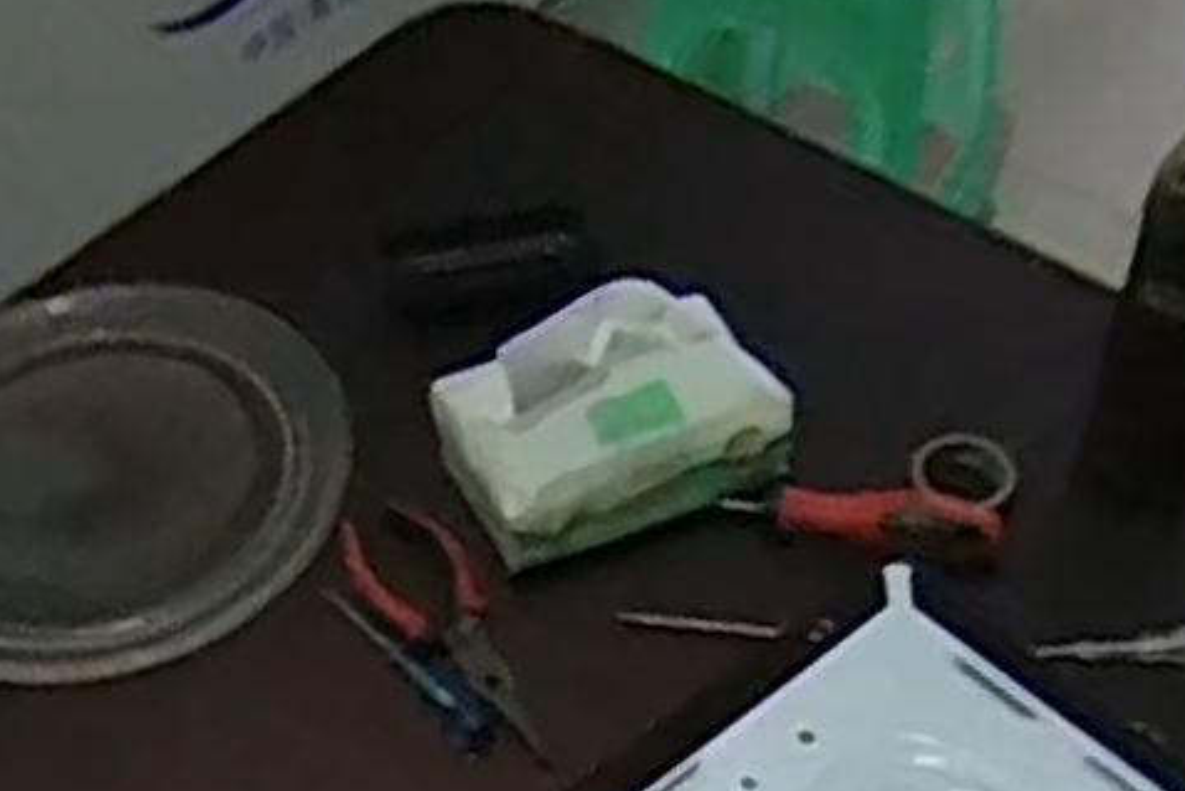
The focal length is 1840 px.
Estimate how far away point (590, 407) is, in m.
0.778
